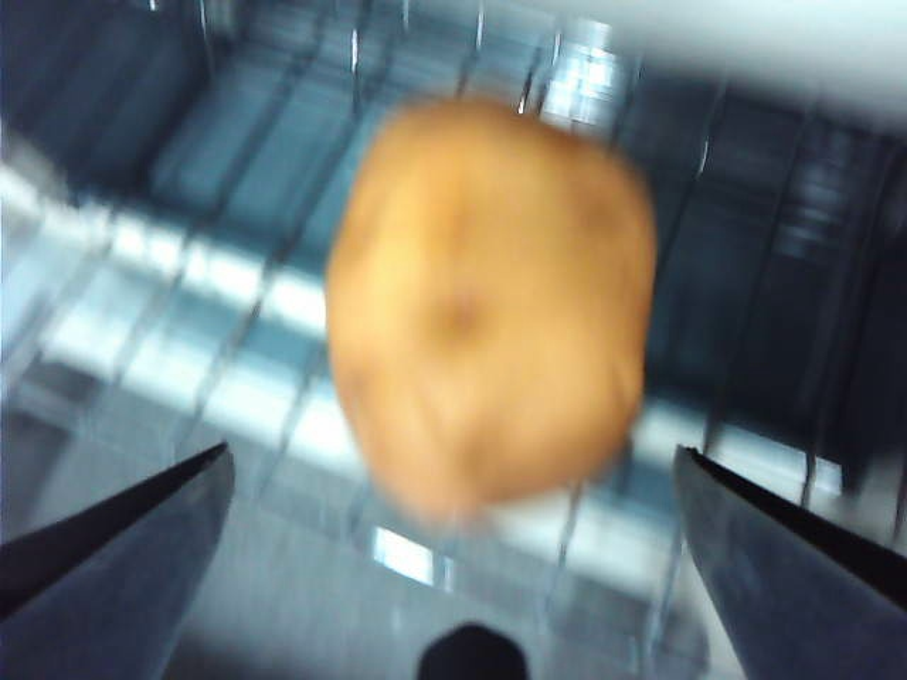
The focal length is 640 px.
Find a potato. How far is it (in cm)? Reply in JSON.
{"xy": [492, 265], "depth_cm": 10.7}
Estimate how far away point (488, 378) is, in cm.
10.4
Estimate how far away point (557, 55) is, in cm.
24.3
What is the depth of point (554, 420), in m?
0.107
